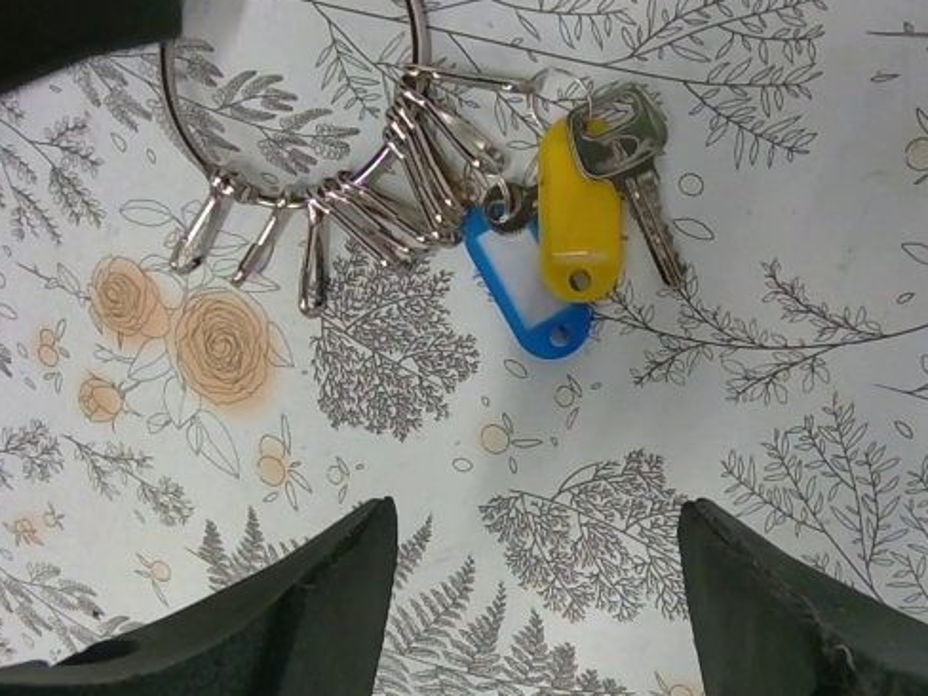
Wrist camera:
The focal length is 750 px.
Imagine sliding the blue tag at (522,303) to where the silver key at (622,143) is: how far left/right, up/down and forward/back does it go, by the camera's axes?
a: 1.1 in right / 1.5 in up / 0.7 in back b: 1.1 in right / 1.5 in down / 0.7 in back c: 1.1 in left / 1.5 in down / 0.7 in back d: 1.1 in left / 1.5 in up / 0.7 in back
a
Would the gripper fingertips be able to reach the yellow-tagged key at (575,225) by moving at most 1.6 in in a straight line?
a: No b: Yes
a
